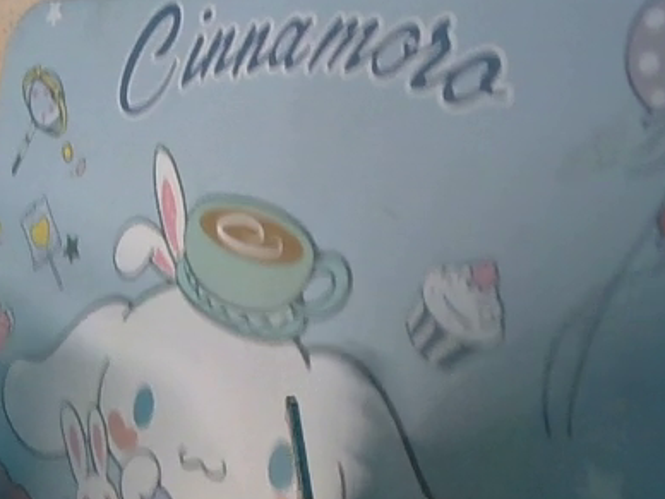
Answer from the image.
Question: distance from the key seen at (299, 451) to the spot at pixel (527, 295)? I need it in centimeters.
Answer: ~4.3 centimeters

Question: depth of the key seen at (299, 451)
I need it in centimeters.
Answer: ~10.4 centimeters

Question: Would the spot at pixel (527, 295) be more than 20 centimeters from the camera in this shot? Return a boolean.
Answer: false

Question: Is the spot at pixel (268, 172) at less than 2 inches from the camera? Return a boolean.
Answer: false

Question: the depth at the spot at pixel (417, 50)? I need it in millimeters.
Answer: ~103 millimeters

